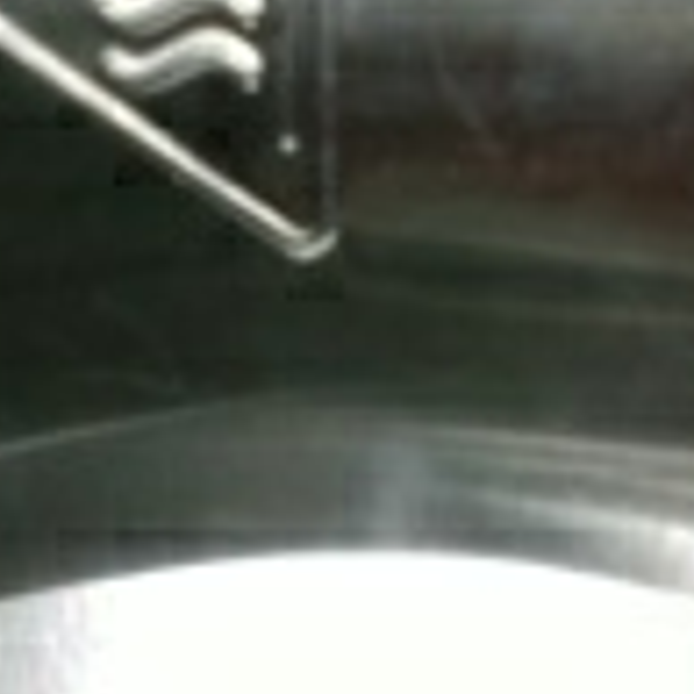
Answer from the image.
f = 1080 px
Input: From the camera, how far is the spot at pixel (676, 103) in inches? Digits only.
Output: 2.9
Input: How far is the spot at pixel (647, 10) from where the picture was taken in inches? Digits only.
Output: 2.9
Input: Give a pixel on a wavy heat symbol, and its distance along the optical axis in inches.
Output: (153, 10), 2.2 inches
